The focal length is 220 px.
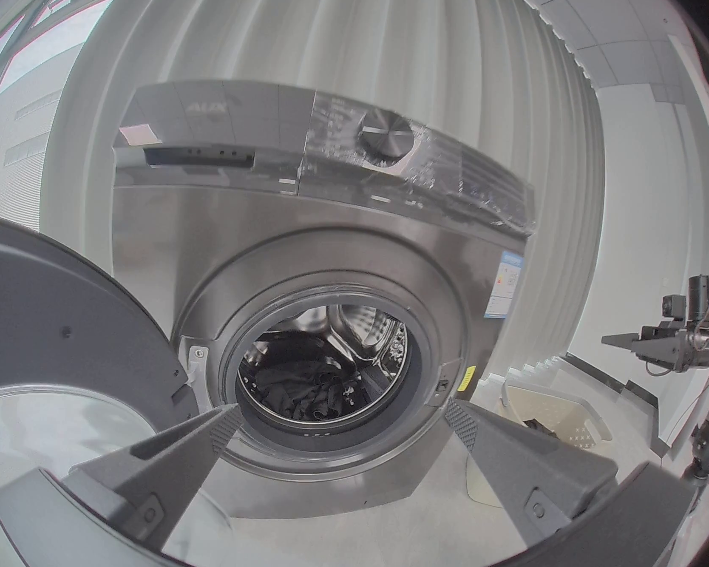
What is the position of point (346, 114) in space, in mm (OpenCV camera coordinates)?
(-6, -176, 197)

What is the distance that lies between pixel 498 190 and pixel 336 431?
50.3 cm

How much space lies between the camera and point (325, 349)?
1.922ft

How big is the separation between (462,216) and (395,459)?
0.465m

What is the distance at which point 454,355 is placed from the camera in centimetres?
33.9

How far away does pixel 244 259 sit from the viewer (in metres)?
0.212

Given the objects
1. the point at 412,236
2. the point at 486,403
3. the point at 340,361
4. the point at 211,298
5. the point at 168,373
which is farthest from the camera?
the point at 486,403

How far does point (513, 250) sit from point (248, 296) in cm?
38.7

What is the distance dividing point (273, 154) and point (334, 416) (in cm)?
47.8

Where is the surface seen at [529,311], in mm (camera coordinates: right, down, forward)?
(1059, 157, 1129)

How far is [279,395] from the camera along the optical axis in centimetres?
45.1

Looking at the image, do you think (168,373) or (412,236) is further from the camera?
(412,236)

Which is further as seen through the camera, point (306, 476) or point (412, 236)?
point (306, 476)

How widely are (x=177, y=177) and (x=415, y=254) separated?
0.274m

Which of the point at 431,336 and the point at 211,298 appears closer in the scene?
the point at 211,298

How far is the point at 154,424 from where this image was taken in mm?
133

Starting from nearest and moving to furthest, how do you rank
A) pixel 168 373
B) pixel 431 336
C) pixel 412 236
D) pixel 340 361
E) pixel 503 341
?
pixel 168 373 → pixel 412 236 → pixel 431 336 → pixel 340 361 → pixel 503 341

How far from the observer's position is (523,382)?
1221 millimetres

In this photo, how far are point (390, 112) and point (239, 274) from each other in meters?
0.239

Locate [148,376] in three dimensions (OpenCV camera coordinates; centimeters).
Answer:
(-17.7, 7.9, 13.4)

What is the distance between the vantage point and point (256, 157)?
0.596ft

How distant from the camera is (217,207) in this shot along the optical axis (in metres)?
0.188

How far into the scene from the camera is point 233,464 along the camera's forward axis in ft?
0.893
